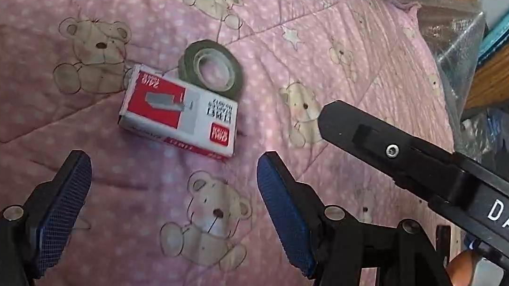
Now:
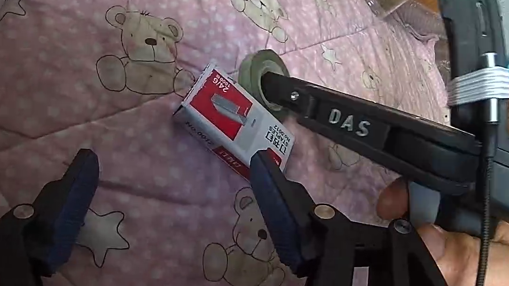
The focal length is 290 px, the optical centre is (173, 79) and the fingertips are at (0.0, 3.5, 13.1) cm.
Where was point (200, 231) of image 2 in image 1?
[156, 212]
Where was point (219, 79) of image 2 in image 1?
[148, 77]
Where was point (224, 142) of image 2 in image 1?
[168, 132]
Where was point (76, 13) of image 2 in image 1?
[32, 30]
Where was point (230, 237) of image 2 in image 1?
[185, 216]
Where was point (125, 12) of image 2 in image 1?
[77, 23]
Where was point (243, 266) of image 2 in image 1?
[200, 244]
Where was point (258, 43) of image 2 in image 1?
[209, 33]
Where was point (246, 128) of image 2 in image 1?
[185, 113]
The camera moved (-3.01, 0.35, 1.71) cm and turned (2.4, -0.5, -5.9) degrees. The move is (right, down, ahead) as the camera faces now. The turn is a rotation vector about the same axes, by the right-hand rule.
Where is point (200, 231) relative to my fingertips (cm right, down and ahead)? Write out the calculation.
In image 1: (156, 212)
Lens distortion: too large to triangulate
Depth by eye ≈ 12.9 cm
Right of the camera ≈ 1.3 cm
Down from the camera ≈ 7.6 cm
From the fingertips = (right, down, depth) - fingertips = (1.3, 7.6, 12.9) - (0.0, 3.5, 13.1) = (1.3, 4.1, -0.2) cm
Between the fingers? no
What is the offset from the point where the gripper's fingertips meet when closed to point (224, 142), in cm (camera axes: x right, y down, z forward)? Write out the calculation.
In image 1: (168, 132)
Lens distortion: small
Without the rotation = (168, 132) rotated by (-2.4, 0.5, 5.9) degrees = (164, 144)
Shift in x = 164 - 224 = -60 px
Pixels from centre = 164 - 173 = -9 px
Depth = (focal length * move right - pixels from centre * move ahead) / shift = (290 * (-3.01) - (-9) * 1.71) / (-60) = (-872.9 - (-15.39)) / (-60) = -857.51 / (-60) = 14.3 cm
Right of the camera = (x - centre x) * depth / focal length = (224 - 173) * 14.3 / 290 = 2.5 cm
Down from the camera = (y - centre y) * depth / focal length = (142 - 79) * 14.3 / 290 = 3.1 cm
From the fingertips = (right, down, depth) - fingertips = (2.5, 3.1, 14.3) - (0.0, 3.5, 13.1) = (2.5, -0.4, 1.2) cm
Between the fingers? maybe
